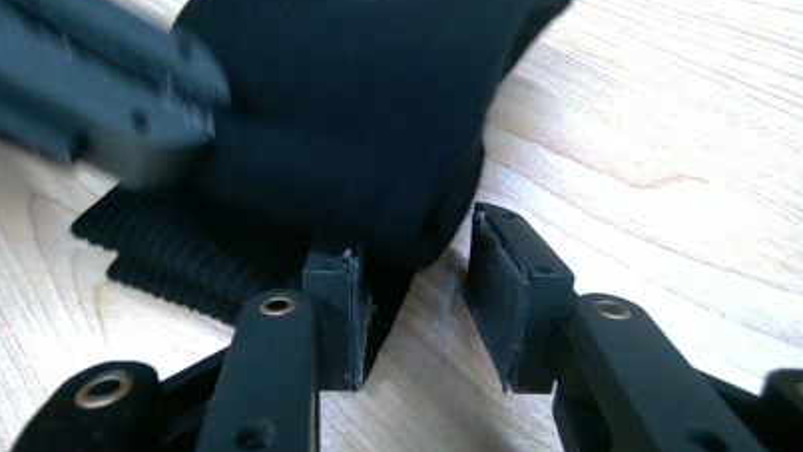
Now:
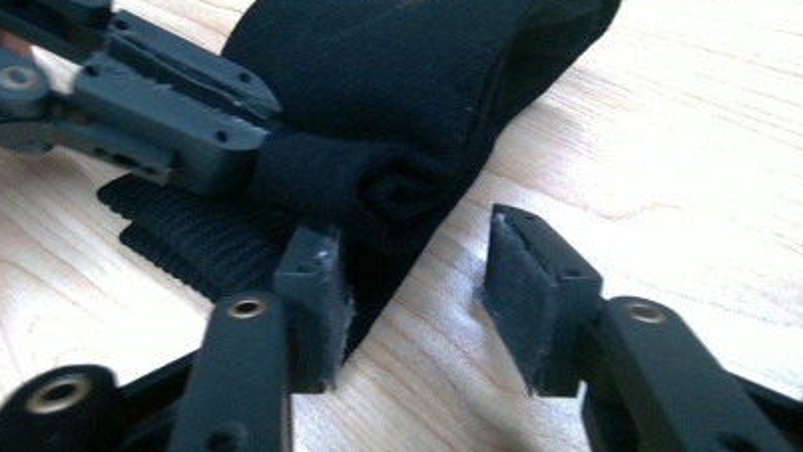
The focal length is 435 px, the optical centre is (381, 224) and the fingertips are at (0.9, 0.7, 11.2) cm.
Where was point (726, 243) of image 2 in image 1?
[747, 216]
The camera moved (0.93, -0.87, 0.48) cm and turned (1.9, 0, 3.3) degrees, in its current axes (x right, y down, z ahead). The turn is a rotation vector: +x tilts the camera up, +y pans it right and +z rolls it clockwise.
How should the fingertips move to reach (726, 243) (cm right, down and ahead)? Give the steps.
Same point in image 1: (747, 216)
Lens distortion: small
Without the rotation = (747, 216) rotated by (-1.9, 0, -3.3) degrees = (746, 209)
Parallax in y = 209 - 243 = -34 px
Pixels from centre = 209 - 224 = -15 px
Depth = (focal length · move down - pixels from centre · move ahead) / parallax = (435 · (-0.87) - (-15) · 0.48) / (-34) = (-378.45 - (-7.2)) / (-34) = -371.25 / (-34) = 10.9 cm
Right of the camera = (x - centre x) · depth / focal length = (726 - 381) · 10.9 / 435 = 8.6 cm
Down from the camera = (y - centre y) · depth / focal length = (243 - 224) · 10.9 / 435 = 0.5 cm
Offset = (right, down, depth) - fingertips = (8.6, 0.5, 10.9) - (0.9, 0.7, 11.2) = (7.7, -0.2, -0.3) cm
Is that point where the fingertips would close? no
